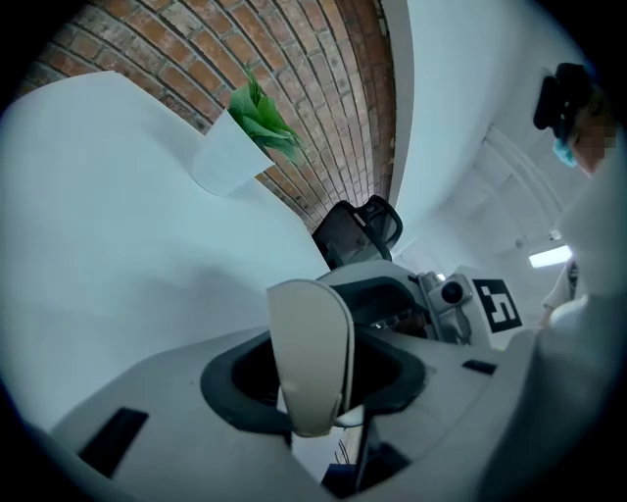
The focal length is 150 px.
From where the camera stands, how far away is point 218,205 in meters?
0.194

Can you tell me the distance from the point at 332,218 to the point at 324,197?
153mm

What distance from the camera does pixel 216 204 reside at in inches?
7.42

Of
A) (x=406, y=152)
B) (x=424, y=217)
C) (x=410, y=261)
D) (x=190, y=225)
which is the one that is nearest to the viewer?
(x=190, y=225)

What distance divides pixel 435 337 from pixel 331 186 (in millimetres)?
883

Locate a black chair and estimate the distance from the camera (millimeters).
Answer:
[358,230], 718 millimeters

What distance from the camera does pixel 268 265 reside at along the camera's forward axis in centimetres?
22.9

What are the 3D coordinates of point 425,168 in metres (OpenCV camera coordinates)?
(0.841, -0.616, 0.866)

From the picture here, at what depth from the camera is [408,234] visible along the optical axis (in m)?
2.458

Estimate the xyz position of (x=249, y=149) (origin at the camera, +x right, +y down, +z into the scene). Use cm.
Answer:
(-7.8, -12.4, 15.3)

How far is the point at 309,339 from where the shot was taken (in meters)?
0.073

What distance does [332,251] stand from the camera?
822 mm

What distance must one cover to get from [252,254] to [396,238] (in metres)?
0.672

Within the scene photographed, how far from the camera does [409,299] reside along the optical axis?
0.361 feet

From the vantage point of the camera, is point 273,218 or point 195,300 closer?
point 195,300

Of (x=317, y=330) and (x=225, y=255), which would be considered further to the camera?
(x=225, y=255)

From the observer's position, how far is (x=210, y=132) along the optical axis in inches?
5.48

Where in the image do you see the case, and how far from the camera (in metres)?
[308,352], 0.071 metres

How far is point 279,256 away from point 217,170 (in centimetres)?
17.8

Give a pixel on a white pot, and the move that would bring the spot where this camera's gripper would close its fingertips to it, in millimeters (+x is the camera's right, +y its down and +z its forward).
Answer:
(224, 162), offset (-122, -167, 48)
